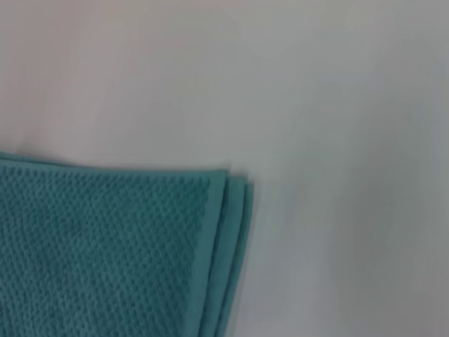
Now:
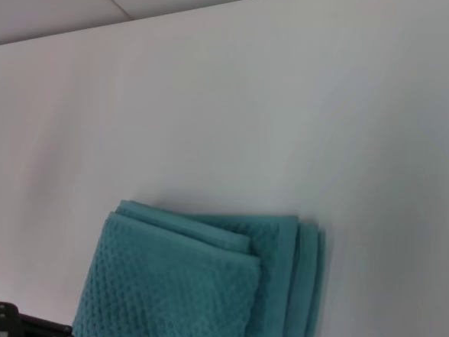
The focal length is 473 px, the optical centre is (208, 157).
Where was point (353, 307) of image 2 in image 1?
[349, 261]
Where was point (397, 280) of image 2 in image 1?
[395, 234]
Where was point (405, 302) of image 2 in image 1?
[402, 257]
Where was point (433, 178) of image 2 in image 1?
[436, 130]
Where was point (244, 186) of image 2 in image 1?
[239, 139]
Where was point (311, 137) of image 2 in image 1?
[311, 87]
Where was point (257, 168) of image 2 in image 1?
[253, 120]
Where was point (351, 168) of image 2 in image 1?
[351, 120]
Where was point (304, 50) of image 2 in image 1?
out of view
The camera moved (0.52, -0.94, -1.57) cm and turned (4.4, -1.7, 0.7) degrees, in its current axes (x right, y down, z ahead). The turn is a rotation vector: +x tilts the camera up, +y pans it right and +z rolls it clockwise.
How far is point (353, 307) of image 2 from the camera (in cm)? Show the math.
In image 1: (349, 261)
Lens distortion: small
Without the rotation = (349, 261) rotated by (-4.4, 1.7, -0.7) degrees = (369, 299)
Parallax in x = 369 - 353 = 16 px
Pixels from centre = 369 - 208 = 161 px
Depth = (focal length × move right - pixels from centre × move ahead) / parallax = (473 × 0.52 - 161 × (-1.57)) / 16 = (245.96 - (-252.77)) / 16 = 498.73 / 16 = 31.2 cm
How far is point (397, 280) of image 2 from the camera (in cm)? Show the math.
In image 1: (395, 234)
Lens distortion: small
Without the rotation = (395, 234) rotated by (-4.4, 1.7, -0.7) degrees = (416, 271)
Parallax in x = 416 - 397 = 19 px
Pixels from centre = 416 - 208 = 208 px
Depth = (focal length × move right - pixels from centre × move ahead) / parallax = (473 × 0.52 - 208 × (-1.57)) / 19 = (245.96 - (-326.56)) / 19 = 572.52 / 19 = 30.1 cm
